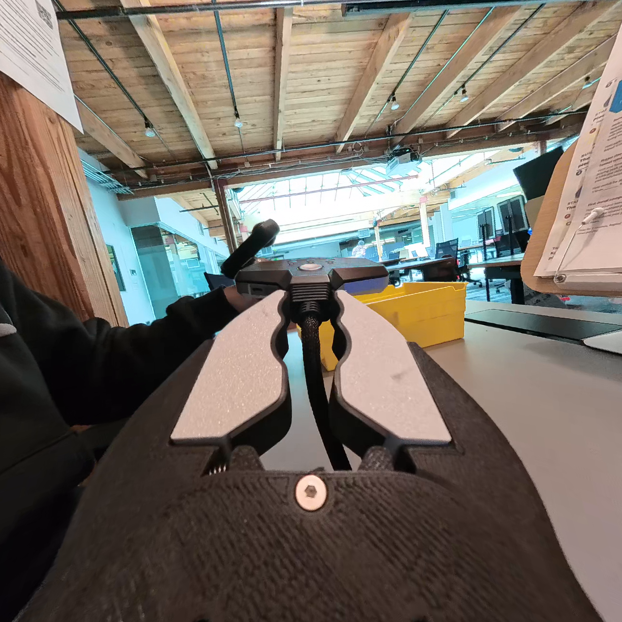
1. From the camera's point of view, is the laptop at (552, 325) more than 25 cm away?
yes
2. From the camera's point of view, is the black switch at (311, 272) more than 30 cm away?
no
3. From the camera's point of view, is point (105, 577) more than 2 cm away?
yes
